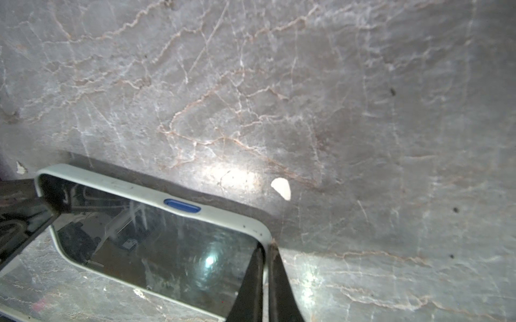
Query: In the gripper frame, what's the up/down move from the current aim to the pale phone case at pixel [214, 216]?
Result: 0.6 inches up
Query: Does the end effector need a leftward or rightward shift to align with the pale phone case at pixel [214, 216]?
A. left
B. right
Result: A
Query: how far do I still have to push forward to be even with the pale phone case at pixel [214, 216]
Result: 0.5 inches
